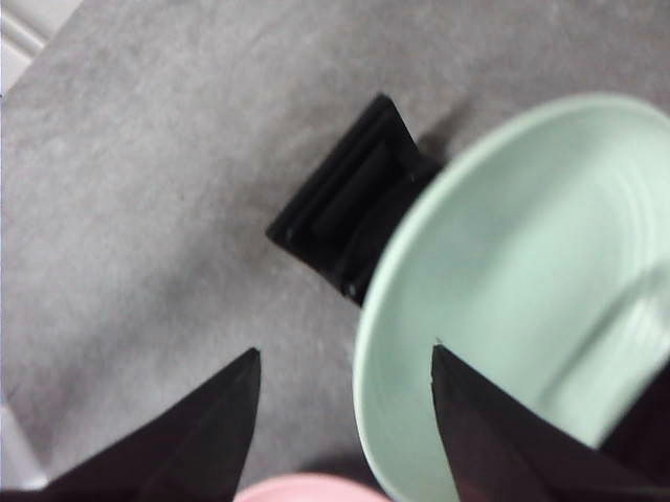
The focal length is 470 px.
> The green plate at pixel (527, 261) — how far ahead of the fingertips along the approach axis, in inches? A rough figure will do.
Approx. 4 in
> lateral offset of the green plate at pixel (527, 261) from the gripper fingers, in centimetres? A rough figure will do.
Right by 9 cm
